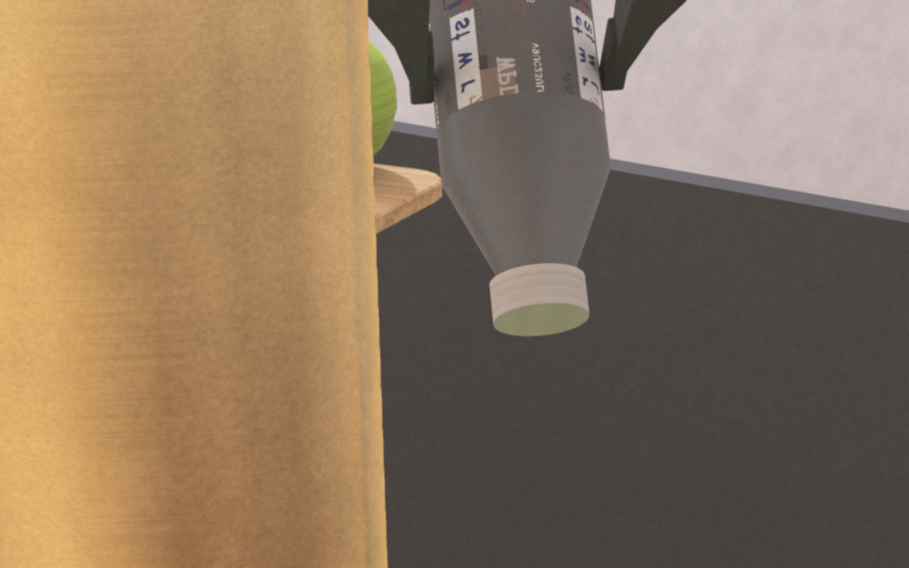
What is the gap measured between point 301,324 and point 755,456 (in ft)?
2.641

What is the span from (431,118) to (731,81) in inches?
26.73

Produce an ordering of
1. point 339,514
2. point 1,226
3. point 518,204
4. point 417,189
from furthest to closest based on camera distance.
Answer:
point 417,189, point 518,204, point 339,514, point 1,226

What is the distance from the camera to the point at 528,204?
0.665 meters

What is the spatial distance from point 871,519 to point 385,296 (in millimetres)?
323

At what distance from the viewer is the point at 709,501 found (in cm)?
117.0

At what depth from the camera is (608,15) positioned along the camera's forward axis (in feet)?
14.272

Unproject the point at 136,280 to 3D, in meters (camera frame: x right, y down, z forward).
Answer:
(-0.052, -0.001, 0.350)

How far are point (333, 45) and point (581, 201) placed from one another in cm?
32.0

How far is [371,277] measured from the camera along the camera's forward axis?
39.1cm

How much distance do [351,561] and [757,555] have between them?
0.794 m

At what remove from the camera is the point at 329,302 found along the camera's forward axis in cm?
37.2

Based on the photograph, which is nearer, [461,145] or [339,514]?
[339,514]

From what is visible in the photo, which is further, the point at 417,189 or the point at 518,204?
the point at 417,189

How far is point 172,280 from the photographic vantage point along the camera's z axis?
35.1 centimetres

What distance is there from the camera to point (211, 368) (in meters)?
0.359

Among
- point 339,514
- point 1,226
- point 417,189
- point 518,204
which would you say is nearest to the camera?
point 1,226

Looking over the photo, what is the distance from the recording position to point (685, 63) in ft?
14.611

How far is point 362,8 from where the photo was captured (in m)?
0.373

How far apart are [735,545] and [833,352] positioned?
0.132m

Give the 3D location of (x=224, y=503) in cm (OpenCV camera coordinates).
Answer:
(-3.9, 3.8, 36.9)

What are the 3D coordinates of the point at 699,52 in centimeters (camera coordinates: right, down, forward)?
(50.5, -47.7, 445.9)

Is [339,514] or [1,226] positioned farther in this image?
[339,514]
